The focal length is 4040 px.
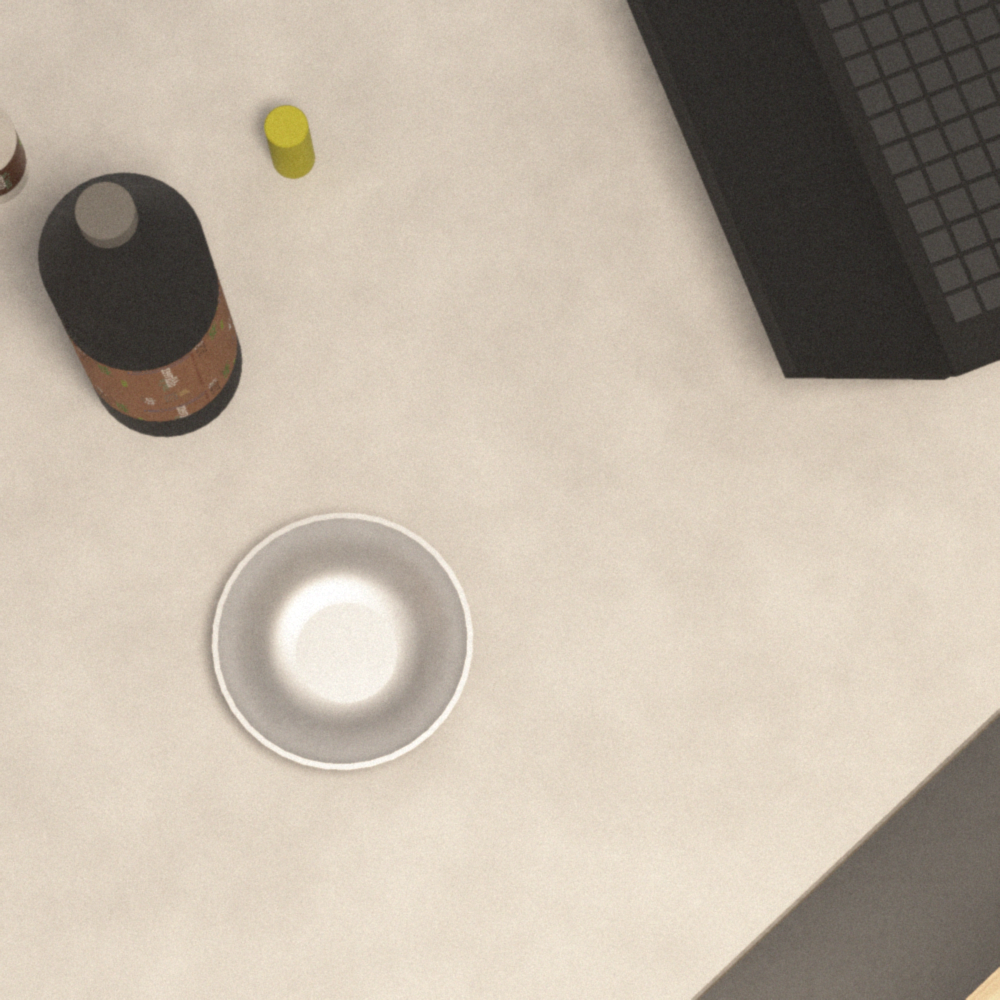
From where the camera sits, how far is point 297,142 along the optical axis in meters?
2.29

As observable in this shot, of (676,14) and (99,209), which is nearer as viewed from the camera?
(99,209)

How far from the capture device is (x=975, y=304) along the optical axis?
7.606ft

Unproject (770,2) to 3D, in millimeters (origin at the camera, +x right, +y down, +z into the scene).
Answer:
(156, -287, 2330)

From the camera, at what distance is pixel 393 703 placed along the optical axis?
2.28 metres

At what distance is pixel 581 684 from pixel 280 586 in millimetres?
179

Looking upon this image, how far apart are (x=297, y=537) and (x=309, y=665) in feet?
0.24

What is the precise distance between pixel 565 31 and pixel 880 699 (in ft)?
1.43

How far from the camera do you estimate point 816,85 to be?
7.646 feet

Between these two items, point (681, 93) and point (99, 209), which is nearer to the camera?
point (99, 209)

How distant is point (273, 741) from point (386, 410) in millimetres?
209

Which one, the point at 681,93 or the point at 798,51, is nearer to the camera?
the point at 681,93

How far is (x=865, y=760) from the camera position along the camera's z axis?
2.28 metres

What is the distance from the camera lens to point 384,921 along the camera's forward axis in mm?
2262

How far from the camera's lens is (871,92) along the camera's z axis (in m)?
2.35

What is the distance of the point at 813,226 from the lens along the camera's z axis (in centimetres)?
224.2

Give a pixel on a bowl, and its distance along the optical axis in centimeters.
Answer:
[342,641], 229.2 centimeters

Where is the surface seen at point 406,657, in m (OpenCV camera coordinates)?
(-0.053, 0.089, 2.289)
